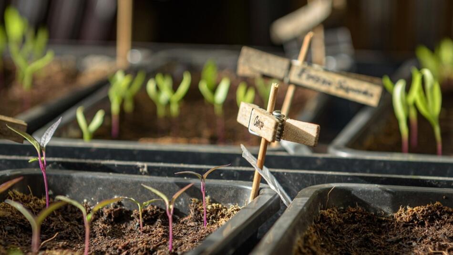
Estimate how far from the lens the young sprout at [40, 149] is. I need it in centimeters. 39.6 cm, roughly.
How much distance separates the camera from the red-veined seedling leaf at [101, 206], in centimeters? The depth is 35.3 cm.
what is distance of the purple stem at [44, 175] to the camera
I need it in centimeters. Close to 39.4 cm.
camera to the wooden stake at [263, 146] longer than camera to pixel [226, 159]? no
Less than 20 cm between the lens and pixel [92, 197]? no
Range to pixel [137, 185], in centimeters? The camera is 39.7 cm from pixel [137, 185].
